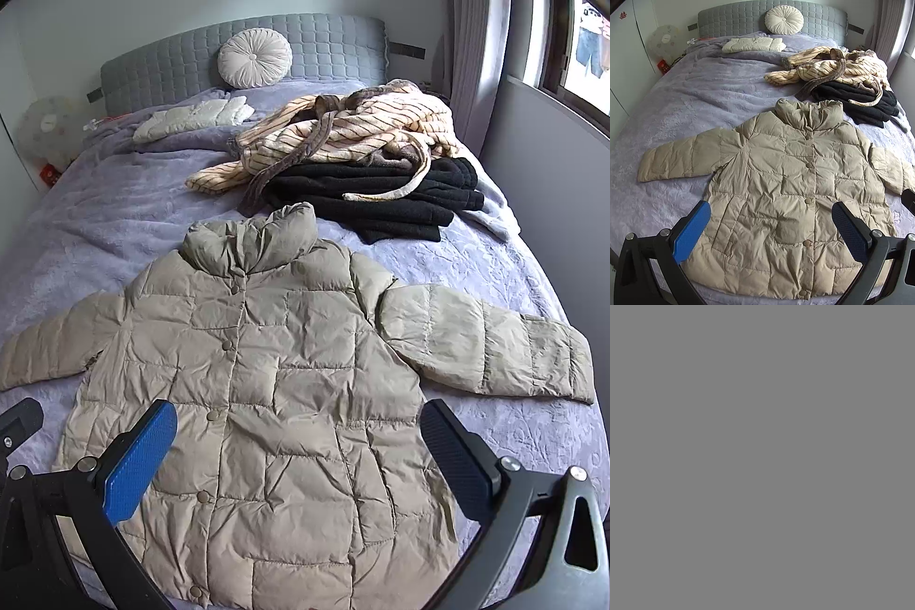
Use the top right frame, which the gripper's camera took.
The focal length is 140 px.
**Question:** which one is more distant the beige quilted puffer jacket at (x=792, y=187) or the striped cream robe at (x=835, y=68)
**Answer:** the striped cream robe

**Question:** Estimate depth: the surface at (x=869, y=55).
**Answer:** roughly 43.6 cm

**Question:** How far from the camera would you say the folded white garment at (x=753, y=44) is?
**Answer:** roughly 84.4 cm

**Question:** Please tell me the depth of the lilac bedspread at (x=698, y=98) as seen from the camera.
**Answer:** roughly 64.1 cm

